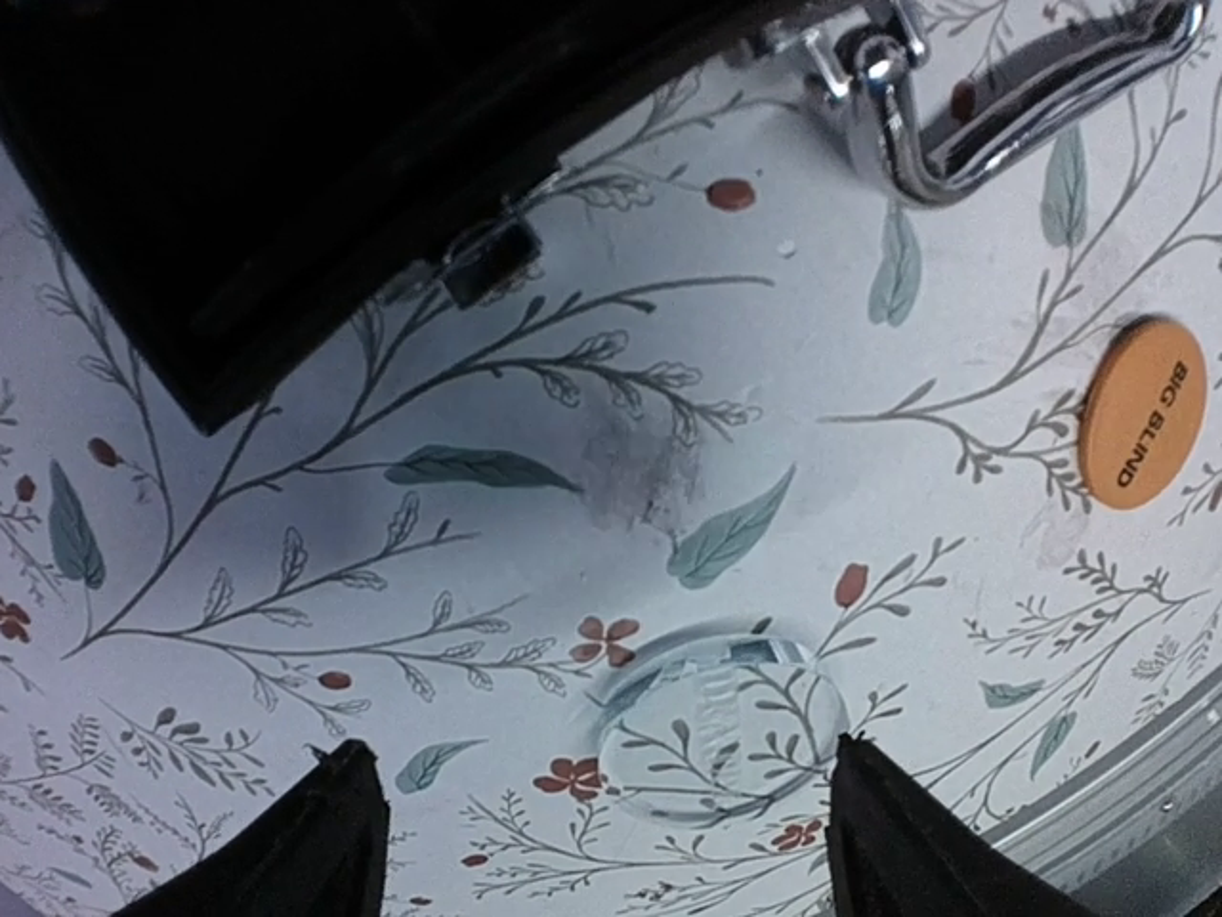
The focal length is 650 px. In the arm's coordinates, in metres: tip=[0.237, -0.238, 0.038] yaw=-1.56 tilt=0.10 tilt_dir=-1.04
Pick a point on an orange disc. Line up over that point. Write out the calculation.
Orange disc: pixel (1142, 415)
Spot straight below the gripper: (590, 625)
Error right in the picture ≈ 0.131 m
Error up in the picture ≈ 0.045 m
Picture right, in the arm's axes = (cos(yaw), sin(yaw)) = (cos(-1.56), sin(-1.56)) = (0.011, -1.000)
Picture up, in the arm's axes = (-sin(yaw), cos(yaw)) = (1.000, 0.011)
Move = error right × picture right + error up × picture up = 0.131 × (0.011, -1.000) + 0.045 × (1.000, 0.011) = (0.046, -0.131) m
Goal = tip + move = (0.237, -0.238) + (0.046, -0.131) = (0.283, -0.369) m
Length of the move = √(0.046² + (-0.131)²) = 0.139 m
Lined up before moving (within 0.02 m)? 0.139 ≥ 0.02, so no
